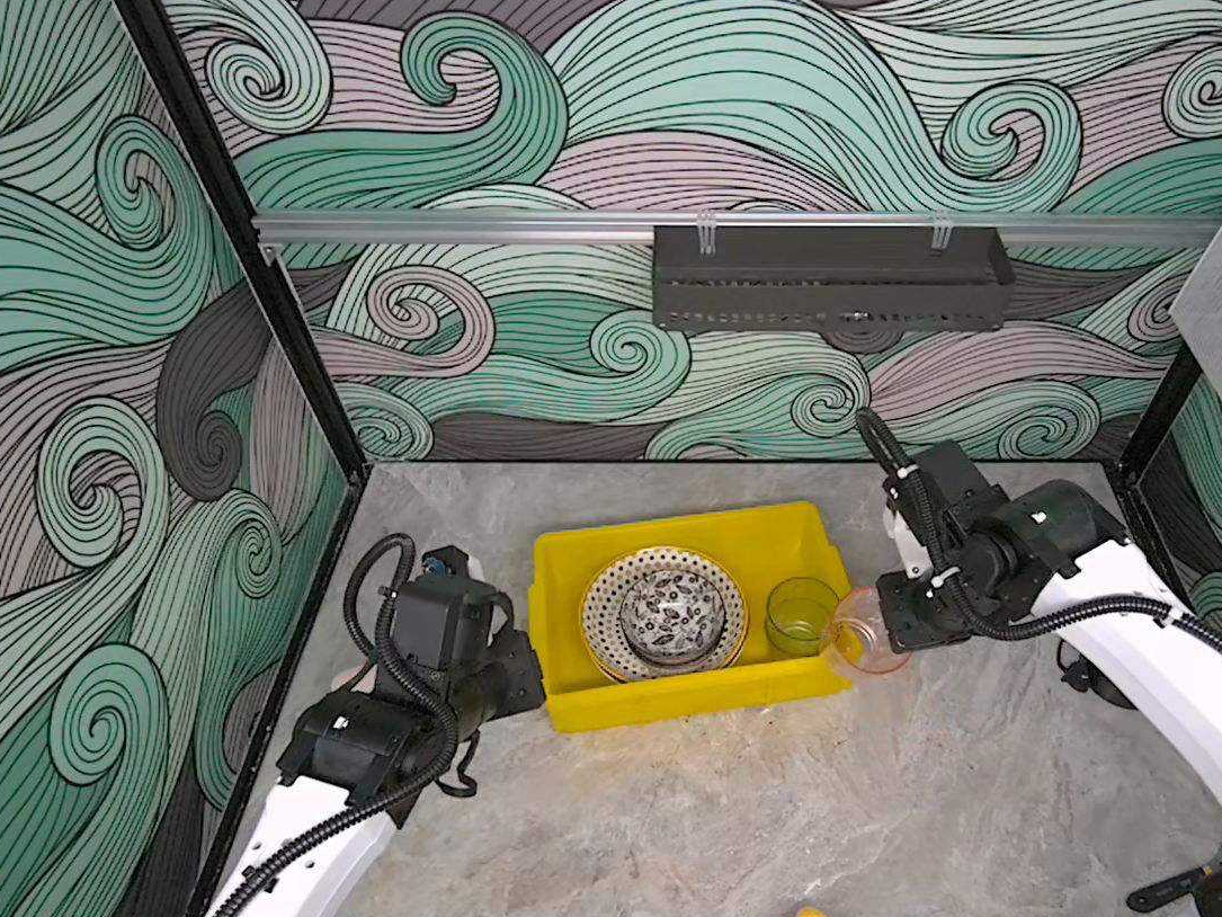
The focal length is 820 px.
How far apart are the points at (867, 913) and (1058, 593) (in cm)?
47.7
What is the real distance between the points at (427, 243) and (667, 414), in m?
0.387
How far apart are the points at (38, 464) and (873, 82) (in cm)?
86.3
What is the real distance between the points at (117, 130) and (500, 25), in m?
0.380
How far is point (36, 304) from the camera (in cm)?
68.6
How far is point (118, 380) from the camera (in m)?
0.785
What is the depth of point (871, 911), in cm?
83.4
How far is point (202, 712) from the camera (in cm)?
91.5
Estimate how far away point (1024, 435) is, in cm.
124.3
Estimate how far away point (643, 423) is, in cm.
121.5
